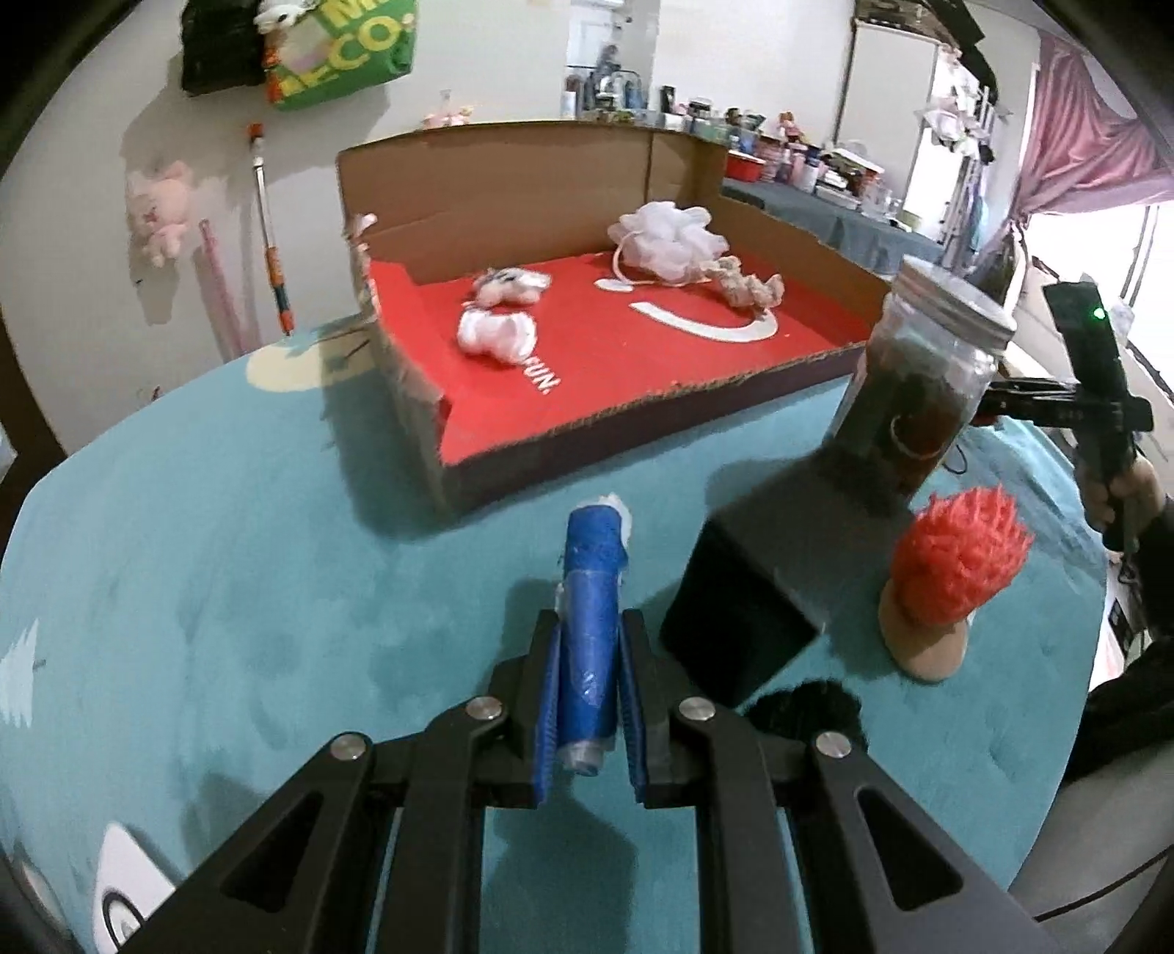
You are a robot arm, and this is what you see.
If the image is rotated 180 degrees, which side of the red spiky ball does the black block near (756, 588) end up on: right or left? Right
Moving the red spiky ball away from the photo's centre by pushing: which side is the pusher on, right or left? Left
